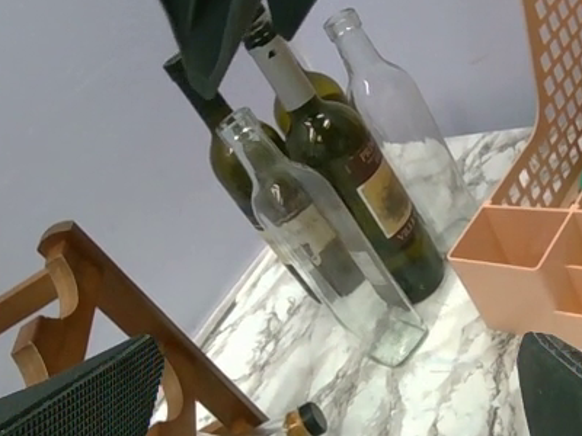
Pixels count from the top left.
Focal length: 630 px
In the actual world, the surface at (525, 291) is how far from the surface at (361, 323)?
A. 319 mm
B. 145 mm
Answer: B
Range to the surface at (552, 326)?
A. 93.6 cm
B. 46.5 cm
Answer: B
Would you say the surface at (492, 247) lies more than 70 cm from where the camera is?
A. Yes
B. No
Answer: B
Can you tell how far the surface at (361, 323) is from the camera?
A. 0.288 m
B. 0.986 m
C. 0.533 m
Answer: C
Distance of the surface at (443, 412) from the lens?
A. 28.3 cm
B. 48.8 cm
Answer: B
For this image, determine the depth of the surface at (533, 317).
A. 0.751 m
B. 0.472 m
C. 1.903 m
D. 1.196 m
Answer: B
